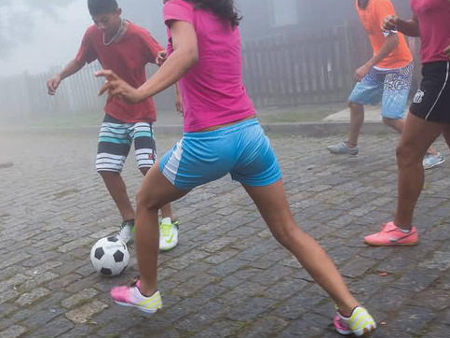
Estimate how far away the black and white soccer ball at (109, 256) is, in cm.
374.8
